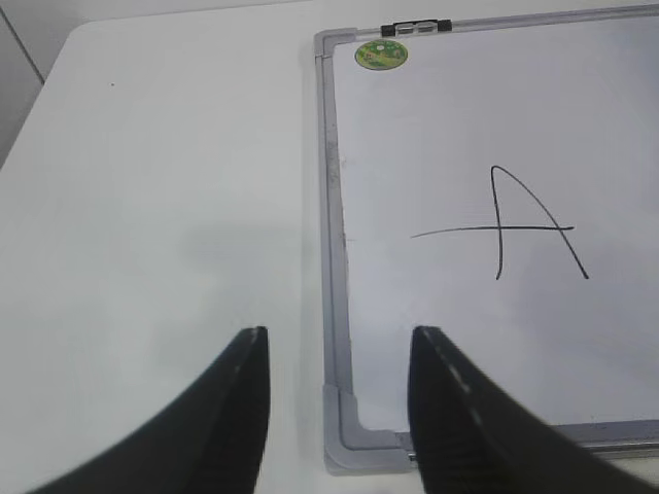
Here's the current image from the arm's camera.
The depth of the spot at pixel (44,74) is 68.7 cm.
From the spot at pixel (636,90) to the spot at pixel (599,392) it is 29.9 cm.
The spot at pixel (202,59) lies at roughly 55.5 cm from the camera.
The estimated depth of the spot at pixel (599,392) from the camera is 29.7 cm.
The distance from the spot at pixel (25,157) to the spot at pixel (202,59) is 20.4 cm.
Comparing how far the spot at pixel (594,185) and the spot at pixel (299,448) are from the camera, the nearer is the spot at pixel (299,448).
The distance between the lens and the spot at pixel (25,157) is 47.4 cm.
The camera is separated from the spot at pixel (636,90) by 46.0 cm.
